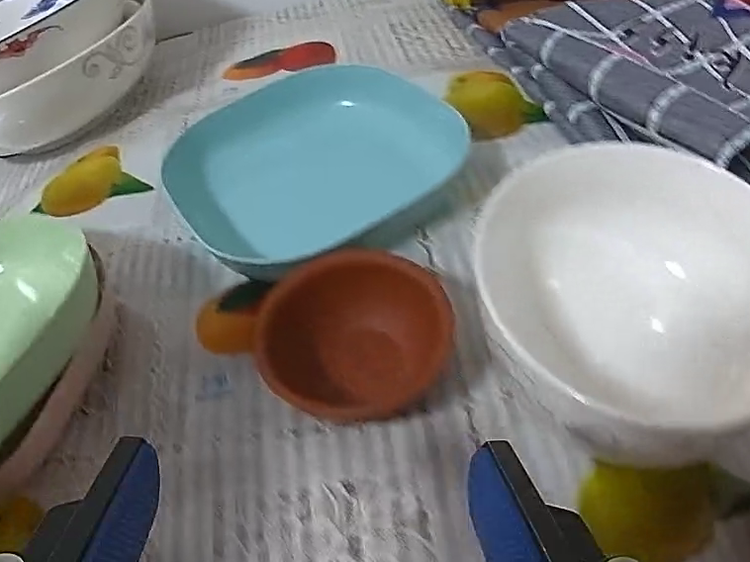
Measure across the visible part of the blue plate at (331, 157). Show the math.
Real size ≈ 14.8 cm
Edges: (179, 212), (461, 118)
Size in pixels = sqrt((461 - 179)^2 + (212 - 118)^2) = 297 px
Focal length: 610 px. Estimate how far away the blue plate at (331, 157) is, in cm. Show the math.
Depth = focal length * real size / size in pixels = 610 * 14.8 / 297 = 30.4 cm
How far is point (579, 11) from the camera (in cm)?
31.7
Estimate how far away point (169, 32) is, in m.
0.52
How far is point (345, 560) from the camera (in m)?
0.19
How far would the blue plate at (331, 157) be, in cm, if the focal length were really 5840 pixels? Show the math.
Depth = focal length * real size / size in pixels = 5840 * 14.8 / 297 = 291.0 cm
